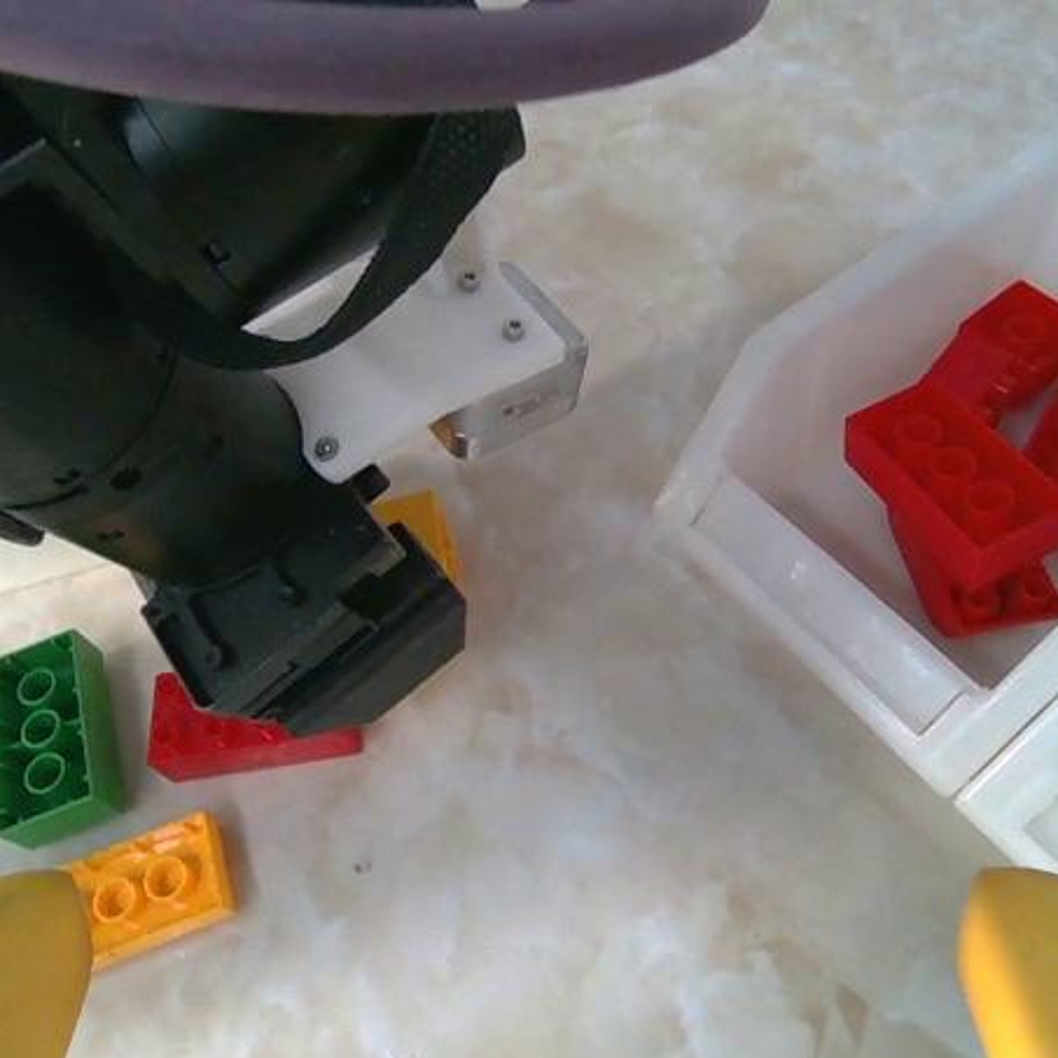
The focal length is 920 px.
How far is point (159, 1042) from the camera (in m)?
0.26
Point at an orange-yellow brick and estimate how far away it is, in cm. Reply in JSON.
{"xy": [159, 886], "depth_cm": 27.6}
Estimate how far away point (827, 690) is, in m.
0.29
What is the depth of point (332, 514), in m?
0.22
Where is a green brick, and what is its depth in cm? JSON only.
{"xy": [57, 769], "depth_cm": 29.5}
